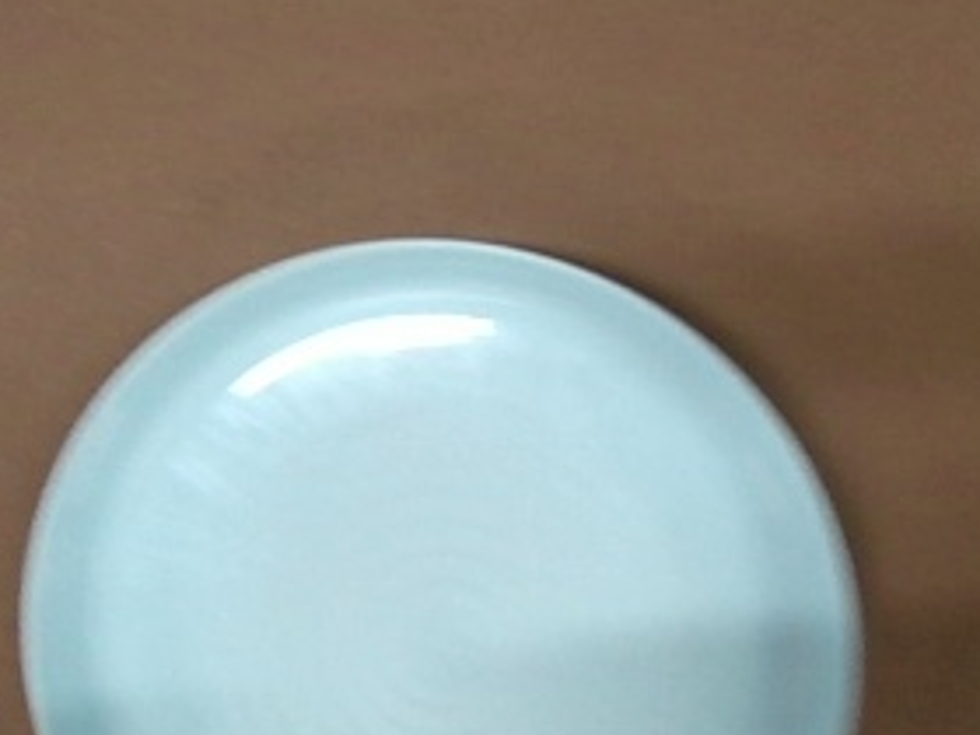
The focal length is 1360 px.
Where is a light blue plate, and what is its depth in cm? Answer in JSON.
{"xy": [442, 603], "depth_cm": 31.0}
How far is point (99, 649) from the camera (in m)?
0.314
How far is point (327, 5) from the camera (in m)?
0.291
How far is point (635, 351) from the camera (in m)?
0.291
